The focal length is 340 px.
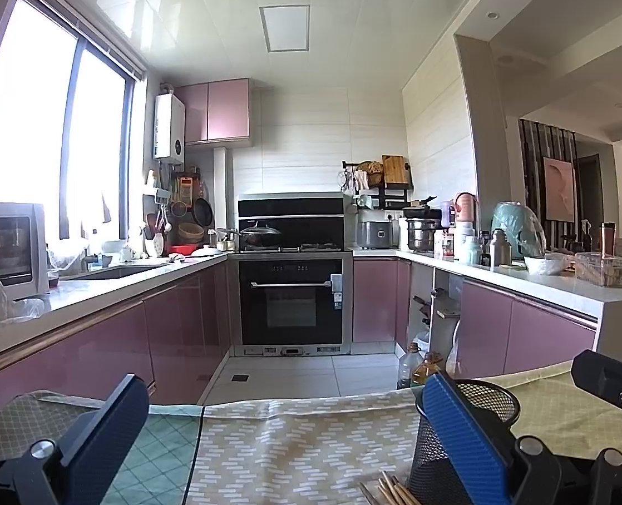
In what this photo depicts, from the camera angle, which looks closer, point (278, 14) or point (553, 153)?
point (278, 14)

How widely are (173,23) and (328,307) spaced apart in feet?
7.363

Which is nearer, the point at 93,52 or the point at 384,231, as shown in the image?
the point at 93,52

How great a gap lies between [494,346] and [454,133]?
4.793 ft

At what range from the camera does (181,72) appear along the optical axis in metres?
2.378

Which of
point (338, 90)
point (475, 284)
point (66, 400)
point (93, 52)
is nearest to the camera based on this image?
point (66, 400)

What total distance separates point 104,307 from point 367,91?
9.550 feet

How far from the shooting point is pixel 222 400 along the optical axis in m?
1.770

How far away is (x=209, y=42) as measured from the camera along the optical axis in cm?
199.0

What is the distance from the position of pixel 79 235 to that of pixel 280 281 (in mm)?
1422

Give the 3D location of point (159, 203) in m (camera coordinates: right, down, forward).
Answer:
(-1.111, -0.380, 2.345)

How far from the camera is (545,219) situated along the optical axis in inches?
120.64

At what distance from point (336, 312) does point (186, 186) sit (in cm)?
161.7

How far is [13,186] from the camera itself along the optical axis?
1.041m

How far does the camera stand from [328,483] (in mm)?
265

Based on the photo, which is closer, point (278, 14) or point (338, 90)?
point (278, 14)

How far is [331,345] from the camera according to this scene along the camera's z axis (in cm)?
250.0

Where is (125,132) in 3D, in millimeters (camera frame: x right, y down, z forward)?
(-1331, -911, 2134)

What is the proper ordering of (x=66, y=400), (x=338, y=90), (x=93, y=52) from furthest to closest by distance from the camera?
(x=338, y=90) > (x=93, y=52) > (x=66, y=400)

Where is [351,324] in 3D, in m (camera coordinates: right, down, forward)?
(0.302, 0.529, 2.490)

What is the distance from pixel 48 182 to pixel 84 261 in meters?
0.482

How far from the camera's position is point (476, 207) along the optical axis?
70.49 inches

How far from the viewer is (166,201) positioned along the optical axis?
2.498 metres
